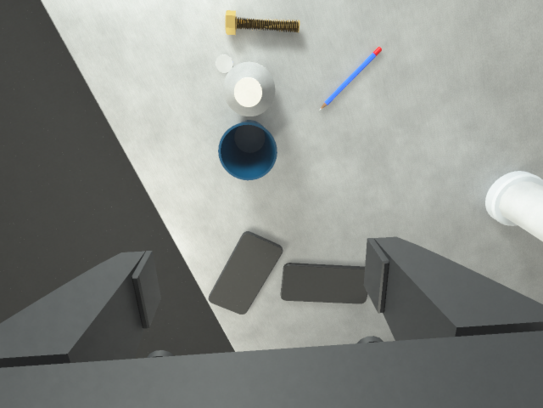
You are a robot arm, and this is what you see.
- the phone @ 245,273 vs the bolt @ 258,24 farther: The phone
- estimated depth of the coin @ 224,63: 49.1 cm
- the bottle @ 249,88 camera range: 37.2 cm
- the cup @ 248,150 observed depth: 53.6 cm
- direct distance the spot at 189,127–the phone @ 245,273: 26.2 cm
